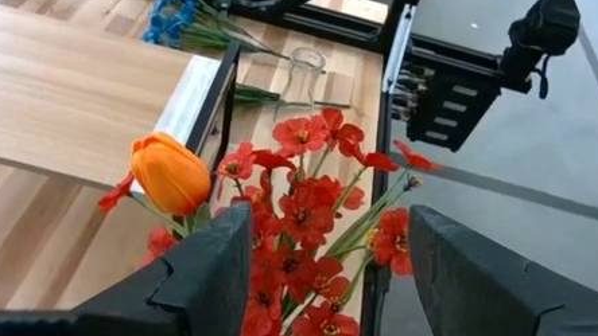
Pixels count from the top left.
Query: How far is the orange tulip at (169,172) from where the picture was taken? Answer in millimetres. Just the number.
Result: 209
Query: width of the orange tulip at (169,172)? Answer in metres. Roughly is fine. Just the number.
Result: 0.03
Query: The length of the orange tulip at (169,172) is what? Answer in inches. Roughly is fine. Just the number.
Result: 2
